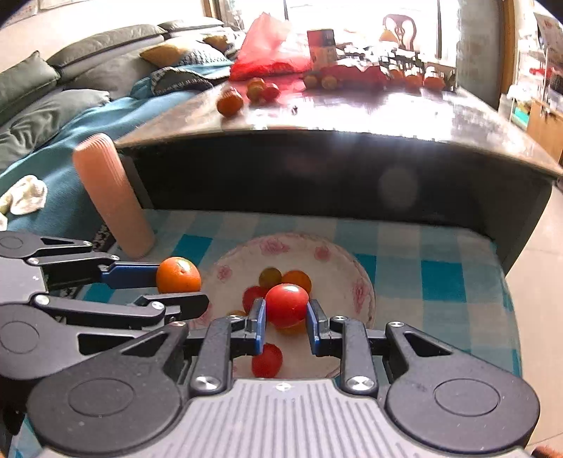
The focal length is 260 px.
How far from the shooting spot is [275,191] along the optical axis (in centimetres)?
34.0

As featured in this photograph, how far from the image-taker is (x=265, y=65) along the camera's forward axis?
58.5 centimetres

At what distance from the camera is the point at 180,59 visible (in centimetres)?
93.7

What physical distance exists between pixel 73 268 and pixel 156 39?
5.563 ft

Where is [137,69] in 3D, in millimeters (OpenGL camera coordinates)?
(-673, 811, -870)

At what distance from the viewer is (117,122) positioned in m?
0.392

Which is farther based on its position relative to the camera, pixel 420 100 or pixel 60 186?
pixel 420 100

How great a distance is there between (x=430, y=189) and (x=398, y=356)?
266 mm

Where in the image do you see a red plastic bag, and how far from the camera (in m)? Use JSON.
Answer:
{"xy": [271, 53], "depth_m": 0.557}

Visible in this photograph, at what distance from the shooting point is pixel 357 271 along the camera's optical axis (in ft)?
0.849

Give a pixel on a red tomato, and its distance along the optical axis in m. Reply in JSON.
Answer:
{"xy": [287, 305], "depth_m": 0.137}

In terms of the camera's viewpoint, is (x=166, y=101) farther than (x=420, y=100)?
Yes

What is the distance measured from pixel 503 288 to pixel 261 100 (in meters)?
0.433

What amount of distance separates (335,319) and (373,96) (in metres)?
0.374

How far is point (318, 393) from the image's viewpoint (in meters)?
0.050

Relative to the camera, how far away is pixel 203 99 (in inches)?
18.08

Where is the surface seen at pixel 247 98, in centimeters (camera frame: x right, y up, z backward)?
(-5.9, 24.6, -38.9)

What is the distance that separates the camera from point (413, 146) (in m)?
0.235
